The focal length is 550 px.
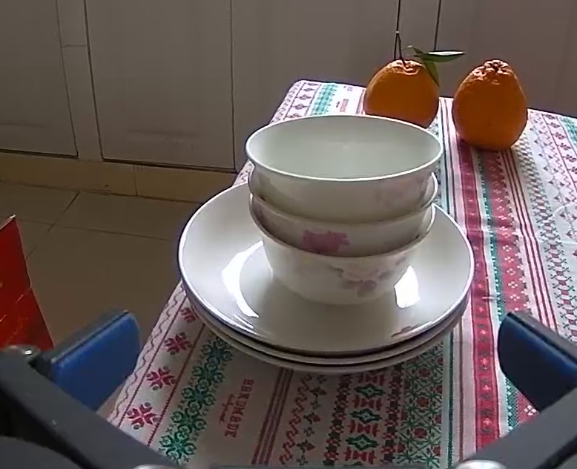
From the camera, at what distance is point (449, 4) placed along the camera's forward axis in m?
1.08

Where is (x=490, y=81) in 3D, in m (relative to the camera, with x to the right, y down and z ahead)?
(0.202, -0.151, 0.512)

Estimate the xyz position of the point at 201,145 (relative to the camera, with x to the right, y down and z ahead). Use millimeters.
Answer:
(-223, -223, 1382)

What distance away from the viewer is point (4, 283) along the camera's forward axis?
78.9 cm

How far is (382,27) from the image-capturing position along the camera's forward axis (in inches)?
44.58

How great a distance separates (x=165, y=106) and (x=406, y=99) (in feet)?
3.02

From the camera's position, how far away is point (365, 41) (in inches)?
45.60

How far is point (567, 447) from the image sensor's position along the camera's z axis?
0.211 ft

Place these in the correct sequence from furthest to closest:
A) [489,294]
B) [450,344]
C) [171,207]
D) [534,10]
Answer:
[171,207], [534,10], [489,294], [450,344]

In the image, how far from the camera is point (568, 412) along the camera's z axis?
7.5cm

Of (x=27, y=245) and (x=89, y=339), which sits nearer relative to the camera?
(x=89, y=339)

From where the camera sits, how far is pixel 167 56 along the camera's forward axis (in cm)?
125.1

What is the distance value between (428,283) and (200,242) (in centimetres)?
14.6

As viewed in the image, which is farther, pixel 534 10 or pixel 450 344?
pixel 534 10

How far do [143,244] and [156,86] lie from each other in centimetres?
39.1

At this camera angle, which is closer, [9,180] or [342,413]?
[342,413]

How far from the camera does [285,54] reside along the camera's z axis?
120.6 cm

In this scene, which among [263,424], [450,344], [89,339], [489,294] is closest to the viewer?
[89,339]

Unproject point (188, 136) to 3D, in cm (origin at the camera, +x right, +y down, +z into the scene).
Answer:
(-25.4, -24.4, 137.2)

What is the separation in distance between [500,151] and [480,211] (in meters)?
0.13

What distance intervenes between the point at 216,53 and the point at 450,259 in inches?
40.24

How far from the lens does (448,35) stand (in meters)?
1.12

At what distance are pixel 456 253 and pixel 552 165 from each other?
270mm
